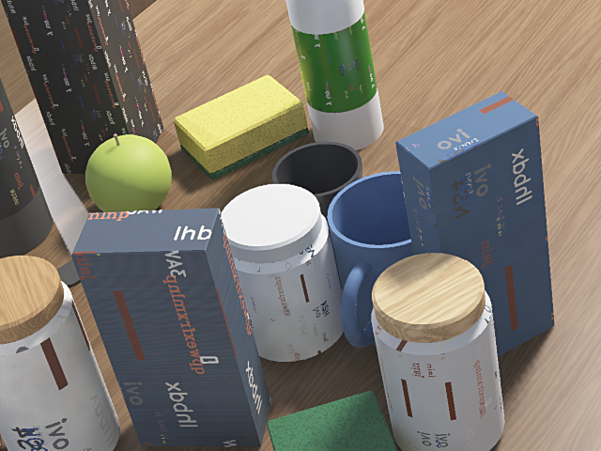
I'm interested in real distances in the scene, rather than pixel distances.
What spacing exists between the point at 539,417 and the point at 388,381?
113 millimetres

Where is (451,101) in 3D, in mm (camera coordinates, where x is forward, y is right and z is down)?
(1154, 129, -107)

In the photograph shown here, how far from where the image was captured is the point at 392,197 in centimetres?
94.8

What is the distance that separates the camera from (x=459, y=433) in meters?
0.818

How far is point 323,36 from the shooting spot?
3.455 feet

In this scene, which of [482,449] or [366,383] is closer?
[482,449]

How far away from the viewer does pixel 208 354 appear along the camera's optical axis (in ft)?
2.735

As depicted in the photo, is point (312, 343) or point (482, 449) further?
point (312, 343)

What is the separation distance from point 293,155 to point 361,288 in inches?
5.07

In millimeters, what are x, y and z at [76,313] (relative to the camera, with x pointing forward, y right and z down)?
(844, -141, 55)

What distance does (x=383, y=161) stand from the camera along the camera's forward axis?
1104 mm

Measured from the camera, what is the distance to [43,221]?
3.598ft

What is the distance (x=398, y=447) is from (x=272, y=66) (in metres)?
0.491

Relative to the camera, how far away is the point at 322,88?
3.565ft

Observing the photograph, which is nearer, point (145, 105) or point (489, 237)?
point (489, 237)

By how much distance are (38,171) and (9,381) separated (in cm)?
38.8

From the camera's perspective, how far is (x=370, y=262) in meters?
0.886
